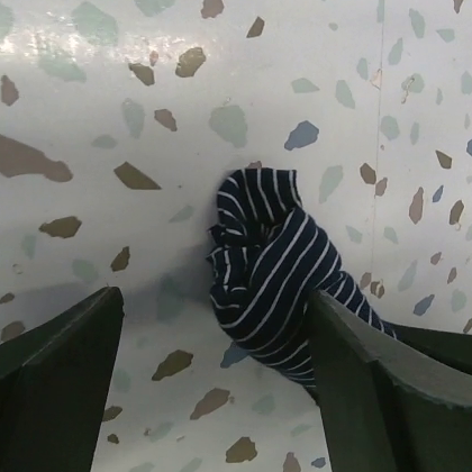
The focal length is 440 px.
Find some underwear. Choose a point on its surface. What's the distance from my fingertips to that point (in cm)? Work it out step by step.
Where the fingertips would meet: pixel (213, 299), depth ~ 14.8 cm
Underwear: pixel (264, 280), depth ~ 15.8 cm
Forward = object depth - fingertip depth = 15.8 - 14.8 = 1.0 cm
Right of the fingertips ~ 1.8 cm
Down from the fingertips ~ -0.5 cm
Straight-line distance = sqrt(forward**2 + right**2 + down**2) = sqrt(1.0**2 + 1.8**2 + (-0.5)**2) = 2.1 cm
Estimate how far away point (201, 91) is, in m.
0.17
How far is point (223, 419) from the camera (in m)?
0.21
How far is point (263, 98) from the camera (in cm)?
18.2
